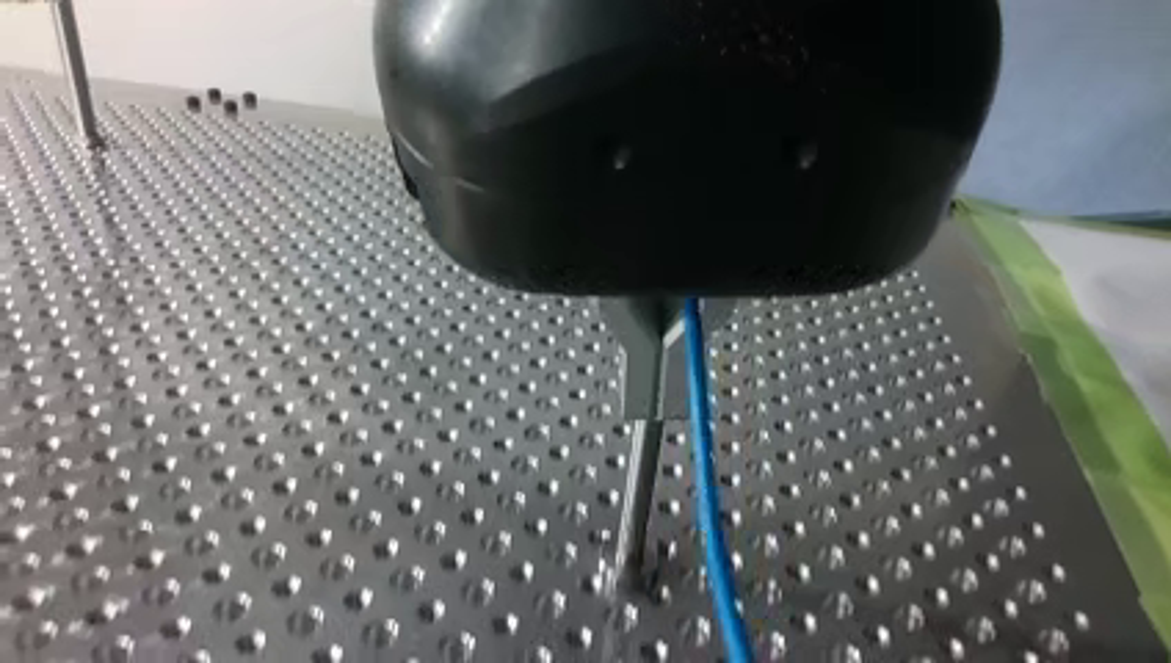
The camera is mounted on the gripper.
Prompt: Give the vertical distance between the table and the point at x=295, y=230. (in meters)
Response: Its height is 0.000 m.

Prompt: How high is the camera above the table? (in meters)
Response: The camera is at 0.172 m.

